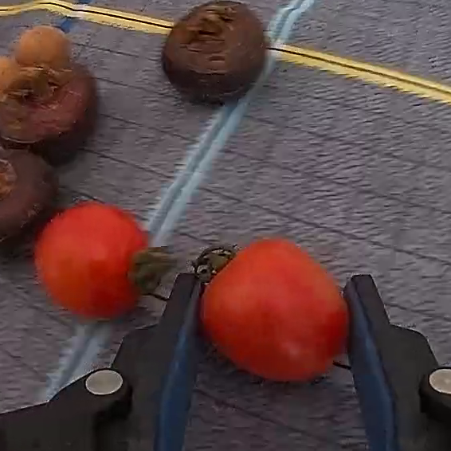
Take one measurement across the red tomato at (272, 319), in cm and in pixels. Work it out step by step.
Physical size ≈ 3.3 cm
Opposite edges: (269, 238), (276, 382)
Apparent size = sqrt((276 - 269)^2 + (382 - 238)^2) = 144 px
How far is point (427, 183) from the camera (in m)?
0.152
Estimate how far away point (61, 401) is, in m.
0.070
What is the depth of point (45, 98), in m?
0.157
